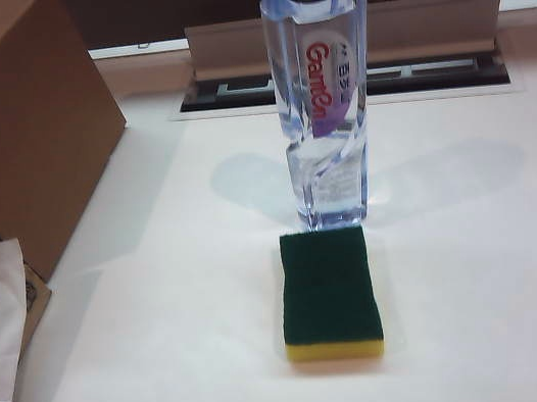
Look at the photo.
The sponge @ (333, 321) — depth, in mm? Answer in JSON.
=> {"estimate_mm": 332}
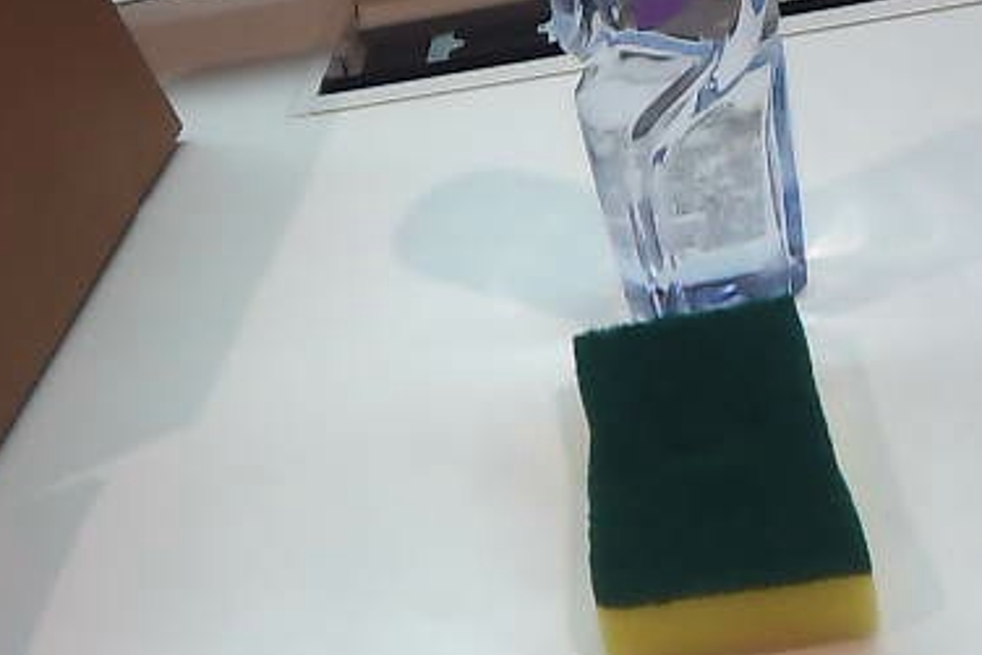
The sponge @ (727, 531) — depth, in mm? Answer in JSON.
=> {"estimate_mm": 303}
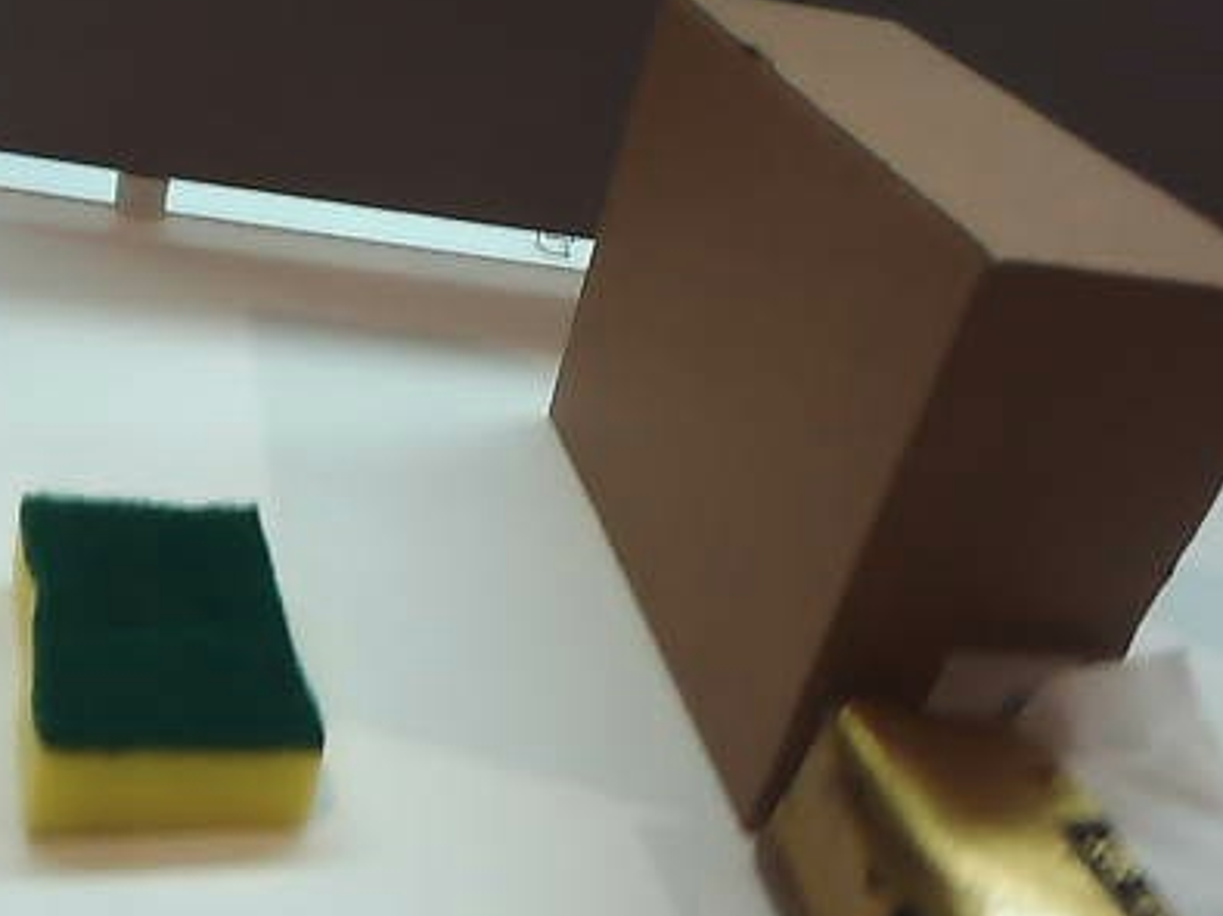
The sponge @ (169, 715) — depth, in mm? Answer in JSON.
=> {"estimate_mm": 340}
